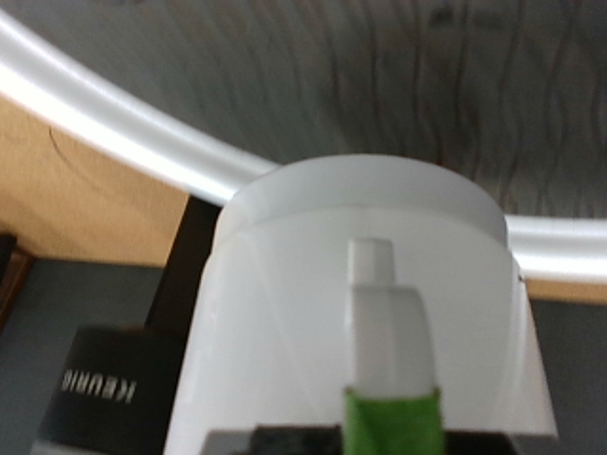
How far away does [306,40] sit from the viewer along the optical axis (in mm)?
131

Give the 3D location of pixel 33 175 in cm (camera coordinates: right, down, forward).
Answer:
(-32.7, -6.0, 68.3)

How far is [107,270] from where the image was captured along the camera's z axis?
92.7 cm

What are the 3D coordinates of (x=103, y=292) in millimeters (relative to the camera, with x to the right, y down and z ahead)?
(-326, 103, 906)

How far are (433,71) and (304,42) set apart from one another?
0.030 metres

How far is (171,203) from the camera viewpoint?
67.1cm

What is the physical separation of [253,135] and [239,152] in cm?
1.1

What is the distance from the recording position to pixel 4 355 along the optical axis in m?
0.907

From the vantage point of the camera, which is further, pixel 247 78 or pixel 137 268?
pixel 137 268

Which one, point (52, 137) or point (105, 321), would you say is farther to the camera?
point (105, 321)

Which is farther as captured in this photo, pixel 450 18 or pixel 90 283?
pixel 90 283

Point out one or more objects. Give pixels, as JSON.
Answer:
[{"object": "cup", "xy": [304, 266]}]

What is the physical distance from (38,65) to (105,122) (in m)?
0.022

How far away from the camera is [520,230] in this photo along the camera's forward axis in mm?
178

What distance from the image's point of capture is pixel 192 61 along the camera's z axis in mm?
146

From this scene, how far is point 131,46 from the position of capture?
0.478ft

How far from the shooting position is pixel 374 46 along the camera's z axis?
12.8cm

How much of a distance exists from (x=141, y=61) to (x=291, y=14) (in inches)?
1.84
